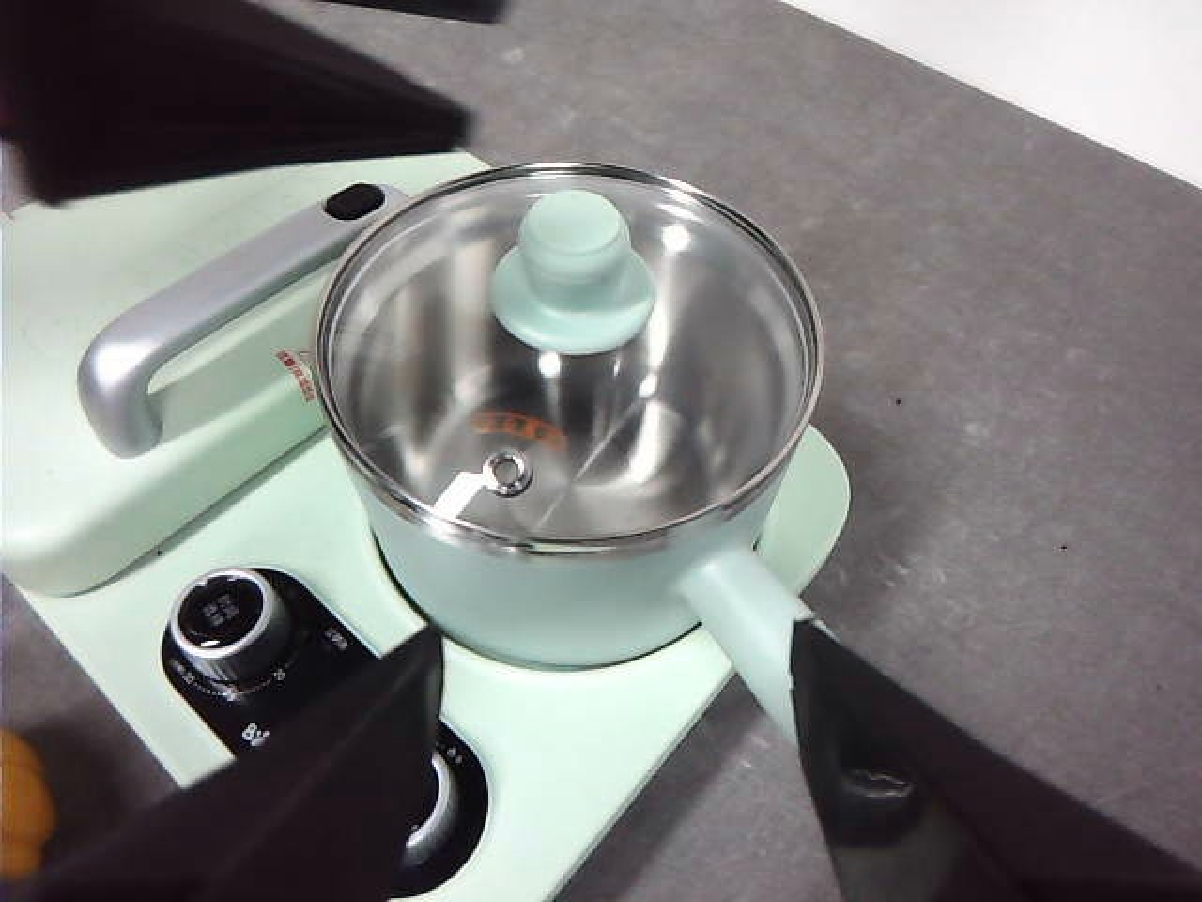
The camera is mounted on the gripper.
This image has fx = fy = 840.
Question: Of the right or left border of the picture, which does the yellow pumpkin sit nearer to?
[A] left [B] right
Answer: A

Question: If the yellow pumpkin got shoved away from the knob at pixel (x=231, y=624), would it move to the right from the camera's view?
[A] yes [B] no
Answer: B

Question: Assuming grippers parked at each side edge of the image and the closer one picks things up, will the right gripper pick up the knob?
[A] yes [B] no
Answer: B

